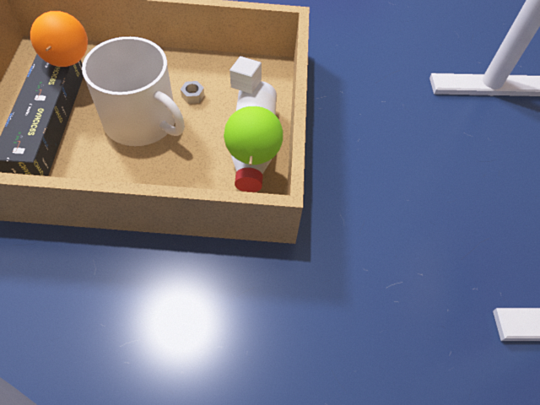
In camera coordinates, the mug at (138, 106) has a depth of 52.0 cm.
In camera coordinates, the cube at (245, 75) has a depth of 53.9 cm.
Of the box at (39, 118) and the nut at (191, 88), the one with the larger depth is the nut.
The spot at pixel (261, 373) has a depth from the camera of 44.4 cm.
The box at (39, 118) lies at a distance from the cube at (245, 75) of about 23.6 cm.
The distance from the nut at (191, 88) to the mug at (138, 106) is 11.6 cm.
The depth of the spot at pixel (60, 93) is 56.0 cm.
